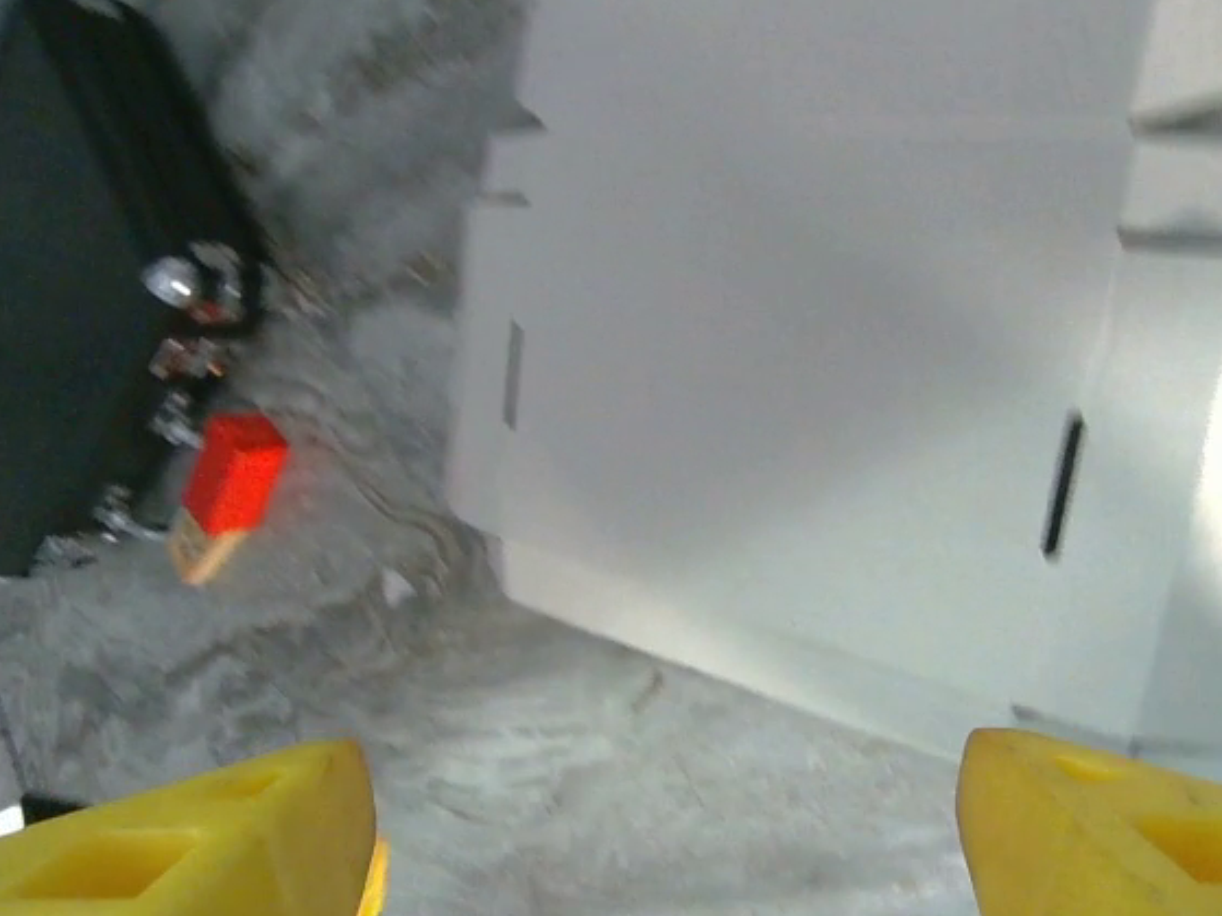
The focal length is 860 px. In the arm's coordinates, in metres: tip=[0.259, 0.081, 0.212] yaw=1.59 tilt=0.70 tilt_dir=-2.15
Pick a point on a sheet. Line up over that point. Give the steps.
Sheet: at (829, 344)
Spot straight below the gripper: (1021, 539)
Error right in the image ~ -0.054 m
Error up in the image ~ 0.056 m
Image right, in the arm's axes = (cos(yaw), sin(yaw)) = (cos(1.59), sin(1.59)) = (-0.019, 1.000)
Image up, in the arm's axes = (-sin(yaw), cos(yaw)) = (-1.000, -0.019)
Move = error right * image right + error up * image up = -0.054 * (-0.019, 1.000) + 0.056 * (-1.000, -0.019) = (-0.055, -0.055) m
Goal = tip + move = (0.259, 0.081) + (-0.055, -0.055) = (0.204, 0.026) m
Distance to move = sqrt((-0.055)**2 + (-0.055)**2) = 0.078 m
Lined up before moving (within 0.02 m)? 0.078 >= 0.02, so no
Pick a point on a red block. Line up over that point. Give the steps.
Red block: at (232, 475)
Spot straight below the gripper: (1021, 539)
Error right in the image ~ -0.374 m
Error up in the image ~ 0.006 m
Image right, in the arm's axes = (cos(yaw), sin(yaw)) = (cos(1.59), sin(1.59)) = (-0.019, 1.000)
Image up, in the arm's axes = (-sin(yaw), cos(yaw)) = (-1.000, -0.019)
Move = error right * image right + error up * image up = -0.374 * (-0.019, 1.000) + 0.006 * (-1.000, -0.019) = (0.001, -0.374) m
Goal = tip + move = (0.259, 0.081) + (0.001, -0.374) = (0.260, -0.293) m
Distance to move = sqrt(0.001**2 + (-0.374)**2) = 0.374 m
Lined up before moving (within 0.02 m)? 0.374 >= 0.02, so no
